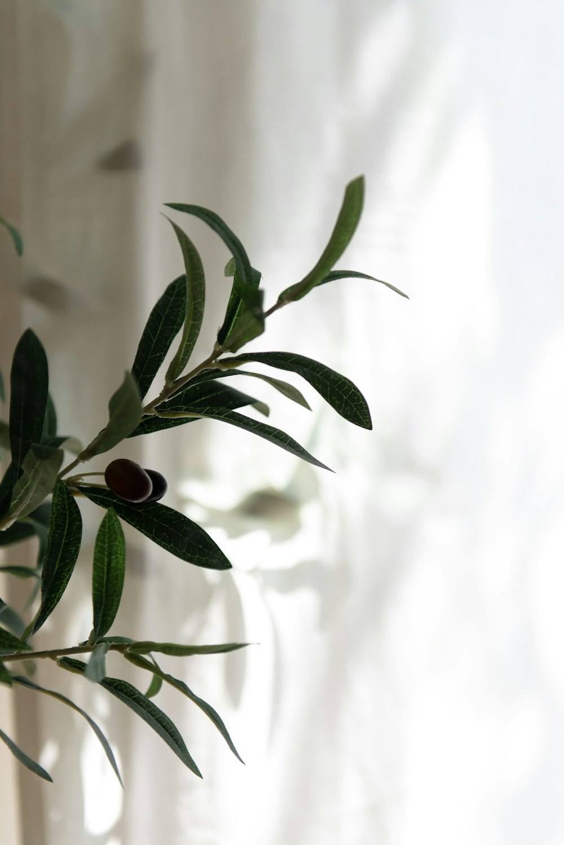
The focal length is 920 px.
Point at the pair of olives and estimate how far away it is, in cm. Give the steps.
Pixel: (134, 482)
Endpoints: (105, 471), (164, 493)
Apparent size = sqrt((164 - 105)**2 + (493 - 471)**2) = 63 px
Actual size ~ 2.6 cm
Depth = focal length * actual size / apparent size = 920 * 2.6 / 63 = 38.0 cm
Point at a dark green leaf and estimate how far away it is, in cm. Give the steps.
Pixel: (261, 432)
Endpoints: (201, 408), (331, 471)
Apparent size = sqrt((331 - 201)**2 + (471 - 408)**2) = 144 px
Actual size ~ 6.1 cm
Depth = focal length * actual size / apparent size = 920 * 6.1 / 144 = 39.0 cm
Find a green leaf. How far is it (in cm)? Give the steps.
Pixel: (190, 305)
Endpoints: (171, 383), (185, 232)
Apparent size = sqrt((185 - 171)**2 + (383 - 232)**2) = 152 px
Actual size ~ 6.3 cm
Depth = focal length * actual size / apparent size = 920 * 6.3 / 152 = 38.1 cm
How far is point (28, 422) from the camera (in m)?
0.412
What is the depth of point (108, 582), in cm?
39.6
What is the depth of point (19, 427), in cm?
41.2
